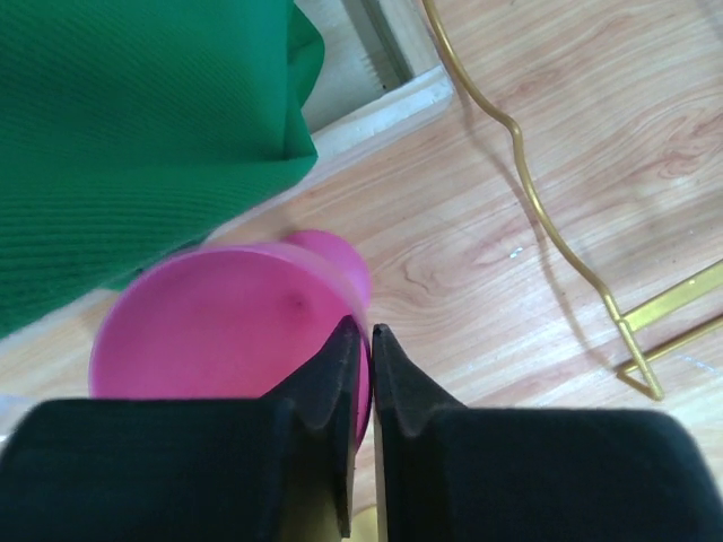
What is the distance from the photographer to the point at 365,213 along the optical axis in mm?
284

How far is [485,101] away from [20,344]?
0.353 meters

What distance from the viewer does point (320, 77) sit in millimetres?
270

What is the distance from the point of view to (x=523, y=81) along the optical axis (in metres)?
0.268

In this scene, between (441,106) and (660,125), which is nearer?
(441,106)

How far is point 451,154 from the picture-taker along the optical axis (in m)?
0.276

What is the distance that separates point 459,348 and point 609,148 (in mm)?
156

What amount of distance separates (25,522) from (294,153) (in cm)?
18.7

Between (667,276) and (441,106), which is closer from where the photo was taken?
(441,106)

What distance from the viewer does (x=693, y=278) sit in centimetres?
23.1

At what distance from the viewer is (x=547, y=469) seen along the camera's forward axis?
0.031m

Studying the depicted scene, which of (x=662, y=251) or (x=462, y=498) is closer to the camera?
(x=462, y=498)

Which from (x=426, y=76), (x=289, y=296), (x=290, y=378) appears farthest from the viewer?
(x=426, y=76)

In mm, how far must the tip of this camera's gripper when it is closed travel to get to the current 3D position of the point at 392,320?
144

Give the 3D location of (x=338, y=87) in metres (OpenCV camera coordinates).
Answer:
(-0.019, -0.116, 0.271)

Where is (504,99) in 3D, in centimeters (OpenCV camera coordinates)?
(8.4, -10.8, 27.0)

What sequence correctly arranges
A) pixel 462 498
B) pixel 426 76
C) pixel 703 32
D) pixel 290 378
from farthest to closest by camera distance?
pixel 703 32 > pixel 426 76 > pixel 290 378 > pixel 462 498

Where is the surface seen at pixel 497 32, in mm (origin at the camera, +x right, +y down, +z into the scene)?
(78, -147, 265)

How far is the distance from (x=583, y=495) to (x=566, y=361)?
0.940 ft

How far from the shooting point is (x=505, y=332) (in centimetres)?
28.9

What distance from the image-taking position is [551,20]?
26.2 centimetres

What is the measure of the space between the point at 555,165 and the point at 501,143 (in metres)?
0.036

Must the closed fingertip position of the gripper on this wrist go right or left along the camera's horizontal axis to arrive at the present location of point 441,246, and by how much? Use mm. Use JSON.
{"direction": "right", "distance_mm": 47}

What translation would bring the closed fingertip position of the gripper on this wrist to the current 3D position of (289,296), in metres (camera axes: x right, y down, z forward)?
(-0.033, -0.009, 0.041)

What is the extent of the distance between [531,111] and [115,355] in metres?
0.257

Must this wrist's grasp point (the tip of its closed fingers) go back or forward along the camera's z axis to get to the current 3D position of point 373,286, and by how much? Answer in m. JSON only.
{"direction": "forward", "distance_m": 0.140}

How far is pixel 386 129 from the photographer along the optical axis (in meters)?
0.229
